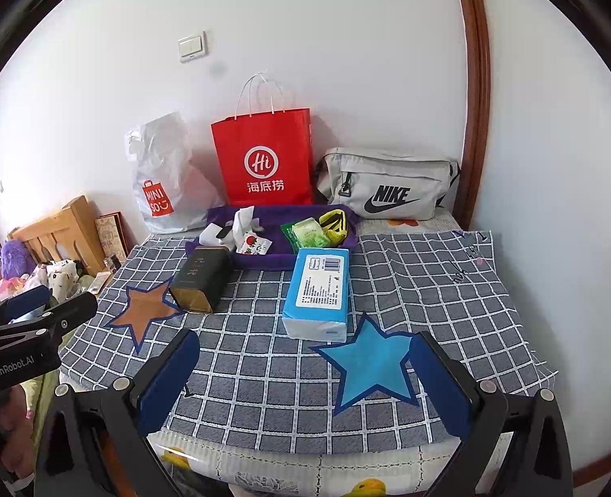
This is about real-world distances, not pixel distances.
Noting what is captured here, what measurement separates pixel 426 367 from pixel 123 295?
1.926 feet

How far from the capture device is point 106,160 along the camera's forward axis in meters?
0.668

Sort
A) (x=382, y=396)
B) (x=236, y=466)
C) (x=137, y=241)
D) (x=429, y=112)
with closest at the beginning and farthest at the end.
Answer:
(x=236, y=466) → (x=382, y=396) → (x=429, y=112) → (x=137, y=241)

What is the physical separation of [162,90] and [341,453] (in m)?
0.928

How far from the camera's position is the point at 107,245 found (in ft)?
2.706

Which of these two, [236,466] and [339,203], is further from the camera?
[339,203]

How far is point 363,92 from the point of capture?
1.846ft

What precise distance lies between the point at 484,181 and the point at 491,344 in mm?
523

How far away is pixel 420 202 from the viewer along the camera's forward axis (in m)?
0.580

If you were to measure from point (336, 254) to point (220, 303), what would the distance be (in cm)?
22.6

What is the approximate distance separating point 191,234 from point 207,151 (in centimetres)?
26.3

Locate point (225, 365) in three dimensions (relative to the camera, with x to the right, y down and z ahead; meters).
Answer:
(-0.118, 0.170, 0.321)

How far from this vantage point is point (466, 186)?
65.5 cm

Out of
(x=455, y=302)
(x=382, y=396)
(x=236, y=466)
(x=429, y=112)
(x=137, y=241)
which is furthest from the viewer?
(x=137, y=241)

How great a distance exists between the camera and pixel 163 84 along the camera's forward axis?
53.7 centimetres

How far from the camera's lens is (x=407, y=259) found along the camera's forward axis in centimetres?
49.0

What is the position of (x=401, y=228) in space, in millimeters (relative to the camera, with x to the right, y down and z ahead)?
(240, -51, 585)

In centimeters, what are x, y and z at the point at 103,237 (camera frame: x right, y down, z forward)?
(-87.5, -6.1, 81.0)

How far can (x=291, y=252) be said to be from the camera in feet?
1.721

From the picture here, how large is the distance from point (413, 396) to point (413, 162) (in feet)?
1.705

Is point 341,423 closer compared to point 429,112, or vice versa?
point 341,423

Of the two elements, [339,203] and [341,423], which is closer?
[341,423]

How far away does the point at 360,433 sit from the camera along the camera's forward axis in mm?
231
